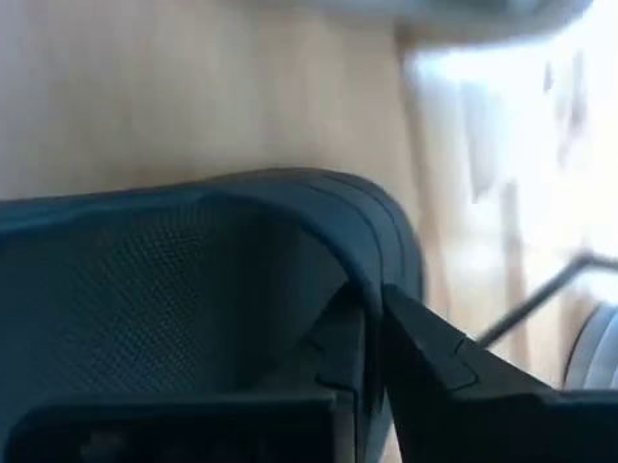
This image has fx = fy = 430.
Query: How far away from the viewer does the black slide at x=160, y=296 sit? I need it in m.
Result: 0.150
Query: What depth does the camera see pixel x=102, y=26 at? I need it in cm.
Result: 13.2
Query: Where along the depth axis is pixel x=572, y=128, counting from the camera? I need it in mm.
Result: 285
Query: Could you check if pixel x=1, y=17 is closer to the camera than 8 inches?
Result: Yes
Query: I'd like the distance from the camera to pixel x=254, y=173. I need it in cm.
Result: 16.5
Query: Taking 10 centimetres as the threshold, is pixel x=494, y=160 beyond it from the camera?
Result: Yes
